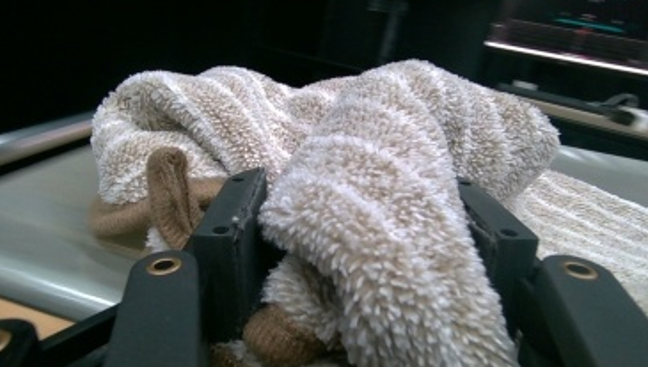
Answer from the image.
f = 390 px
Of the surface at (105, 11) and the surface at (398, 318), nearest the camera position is the surface at (398, 318).
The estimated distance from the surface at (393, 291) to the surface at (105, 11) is 53.9in.
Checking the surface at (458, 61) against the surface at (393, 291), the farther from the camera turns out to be the surface at (458, 61).
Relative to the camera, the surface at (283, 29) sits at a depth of 58.0in.
